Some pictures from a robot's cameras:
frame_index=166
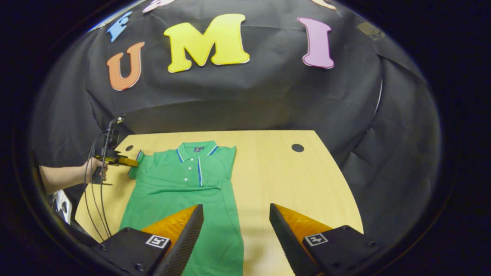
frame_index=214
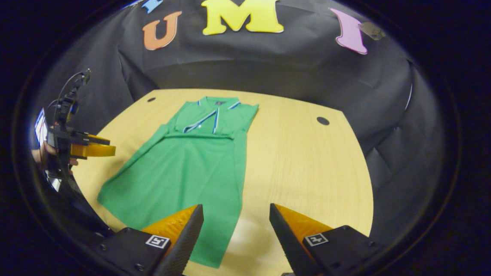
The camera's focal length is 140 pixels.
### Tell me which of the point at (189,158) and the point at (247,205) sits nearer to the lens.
point at (247,205)

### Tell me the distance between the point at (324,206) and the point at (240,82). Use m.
0.636

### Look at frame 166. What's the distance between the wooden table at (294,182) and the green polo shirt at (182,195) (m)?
0.352

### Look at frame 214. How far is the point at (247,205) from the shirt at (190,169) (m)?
0.160

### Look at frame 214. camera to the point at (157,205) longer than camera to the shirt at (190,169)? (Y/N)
N

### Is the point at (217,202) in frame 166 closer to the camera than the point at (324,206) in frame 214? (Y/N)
N

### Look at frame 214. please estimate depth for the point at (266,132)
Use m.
0.416

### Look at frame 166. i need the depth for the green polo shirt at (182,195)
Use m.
0.354

